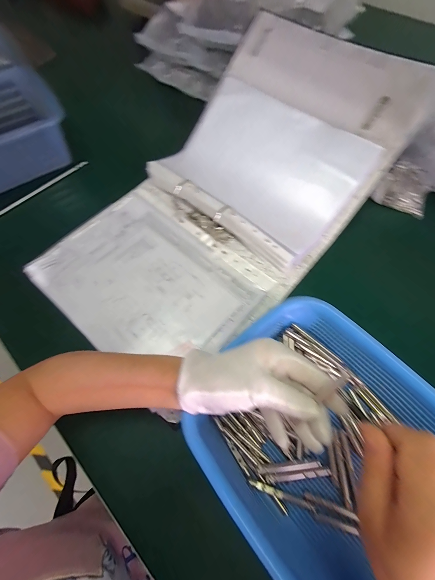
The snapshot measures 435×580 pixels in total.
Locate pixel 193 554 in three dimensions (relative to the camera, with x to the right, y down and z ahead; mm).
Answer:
(-41, 444, 389)

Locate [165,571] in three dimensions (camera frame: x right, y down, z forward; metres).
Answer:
(-0.085, 0.458, 0.377)

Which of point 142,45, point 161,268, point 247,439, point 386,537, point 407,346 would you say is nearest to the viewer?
point 386,537

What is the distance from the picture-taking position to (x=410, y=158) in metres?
0.37

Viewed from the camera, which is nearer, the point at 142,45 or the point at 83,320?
the point at 83,320

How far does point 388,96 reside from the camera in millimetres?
373

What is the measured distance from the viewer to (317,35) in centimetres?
40.9

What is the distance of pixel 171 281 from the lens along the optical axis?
374 millimetres

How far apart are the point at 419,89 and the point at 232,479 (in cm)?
55.8

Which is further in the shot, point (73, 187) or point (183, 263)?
point (73, 187)

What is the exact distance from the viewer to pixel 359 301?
0.52 meters

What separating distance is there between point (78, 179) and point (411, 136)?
0.58 metres

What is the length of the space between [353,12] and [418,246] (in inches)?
21.49

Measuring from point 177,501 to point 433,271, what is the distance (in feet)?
2.12

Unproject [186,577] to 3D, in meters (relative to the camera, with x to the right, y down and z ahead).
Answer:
(-0.049, 0.459, 0.370)

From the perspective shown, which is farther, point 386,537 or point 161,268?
point 161,268

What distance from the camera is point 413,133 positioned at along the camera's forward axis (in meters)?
0.35

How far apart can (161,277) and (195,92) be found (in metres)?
0.48

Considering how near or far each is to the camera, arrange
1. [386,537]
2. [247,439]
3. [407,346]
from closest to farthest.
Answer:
[386,537] < [247,439] < [407,346]

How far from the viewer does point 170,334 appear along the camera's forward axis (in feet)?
1.09

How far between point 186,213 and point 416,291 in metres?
0.46

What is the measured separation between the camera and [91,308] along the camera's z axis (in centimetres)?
35.2

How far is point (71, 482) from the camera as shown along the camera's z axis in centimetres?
41.0
